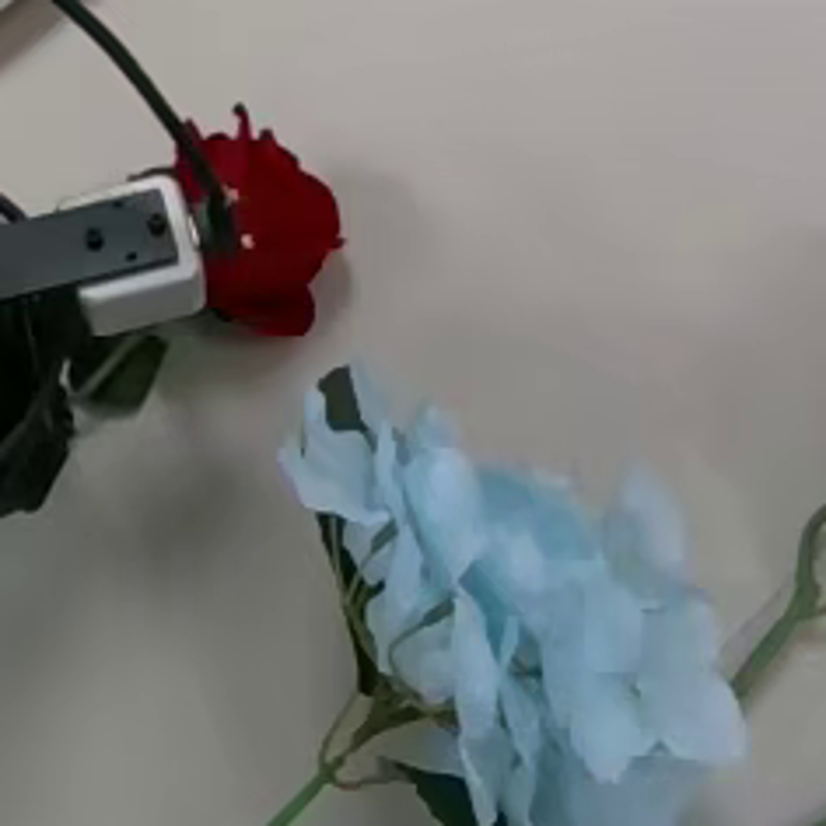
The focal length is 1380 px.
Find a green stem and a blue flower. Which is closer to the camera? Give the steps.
Green stem: pixel (281, 820), depth ≈ 42.6 cm
Blue flower: pixel (554, 666), depth ≈ 31.8 cm
Comparison: 31.8 < 42.6
Closer: blue flower
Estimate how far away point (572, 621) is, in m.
0.323
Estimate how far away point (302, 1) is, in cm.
62.6
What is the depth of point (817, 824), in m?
0.383
